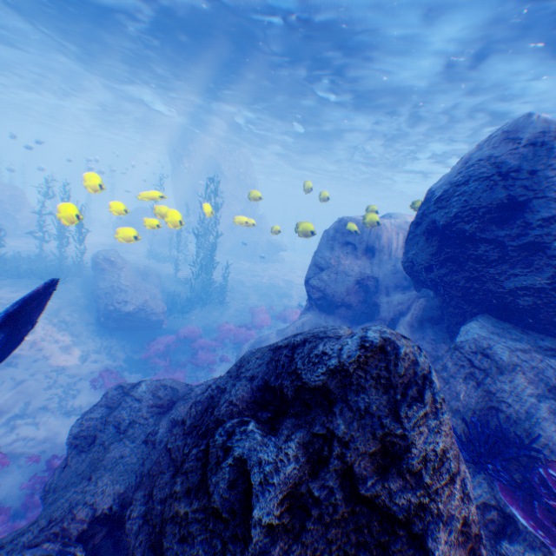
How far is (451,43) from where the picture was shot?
31.6ft

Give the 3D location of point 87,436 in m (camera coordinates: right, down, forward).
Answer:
(-3.35, 2.79, 4.89)

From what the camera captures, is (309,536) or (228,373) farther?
(228,373)

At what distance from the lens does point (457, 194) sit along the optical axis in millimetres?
5398

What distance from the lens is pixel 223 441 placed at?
2.18 m

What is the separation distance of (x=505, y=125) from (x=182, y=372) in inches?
540

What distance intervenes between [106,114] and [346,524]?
1486 inches

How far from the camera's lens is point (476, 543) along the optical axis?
2062 mm

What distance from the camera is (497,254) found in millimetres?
4977

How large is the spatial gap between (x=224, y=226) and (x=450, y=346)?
101 ft

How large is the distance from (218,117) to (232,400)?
25158 millimetres

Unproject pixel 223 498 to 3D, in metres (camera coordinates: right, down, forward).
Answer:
(-0.37, 1.50, 1.89)

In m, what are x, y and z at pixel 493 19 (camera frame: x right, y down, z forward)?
(6.45, -7.72, 8.30)

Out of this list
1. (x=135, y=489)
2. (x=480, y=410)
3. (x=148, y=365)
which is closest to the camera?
(x=135, y=489)

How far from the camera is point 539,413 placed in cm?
392

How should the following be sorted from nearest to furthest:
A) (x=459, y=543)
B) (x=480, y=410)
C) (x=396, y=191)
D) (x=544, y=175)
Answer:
1. (x=459, y=543)
2. (x=480, y=410)
3. (x=544, y=175)
4. (x=396, y=191)

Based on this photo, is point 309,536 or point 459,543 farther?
point 459,543

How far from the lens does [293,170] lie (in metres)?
41.8

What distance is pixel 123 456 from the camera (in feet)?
12.9

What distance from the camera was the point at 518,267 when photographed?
186 inches

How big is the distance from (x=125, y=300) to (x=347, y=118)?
56.5 ft

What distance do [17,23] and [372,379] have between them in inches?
890

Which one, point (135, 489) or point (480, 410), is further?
point (480, 410)
